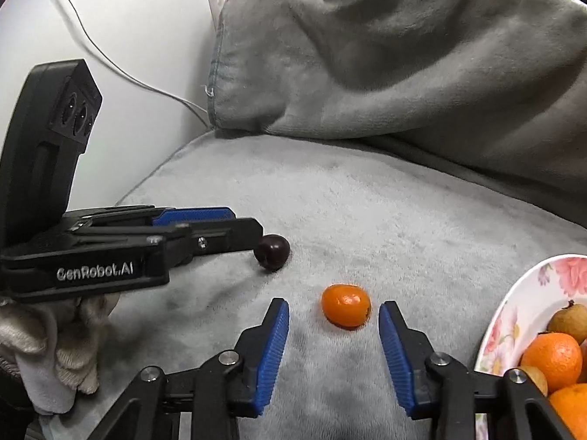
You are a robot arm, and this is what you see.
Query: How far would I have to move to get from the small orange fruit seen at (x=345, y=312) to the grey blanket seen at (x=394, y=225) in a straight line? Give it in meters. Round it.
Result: About 0.08 m.
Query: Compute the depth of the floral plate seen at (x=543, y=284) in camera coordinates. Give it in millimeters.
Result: It's 121 mm away.
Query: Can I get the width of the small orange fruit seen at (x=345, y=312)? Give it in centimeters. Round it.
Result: About 3 cm, judging by the image.
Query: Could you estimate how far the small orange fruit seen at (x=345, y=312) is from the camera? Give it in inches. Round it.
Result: It's roughly 6 in from the lens.
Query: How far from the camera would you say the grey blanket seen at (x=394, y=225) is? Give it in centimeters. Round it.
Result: Roughly 20 cm.
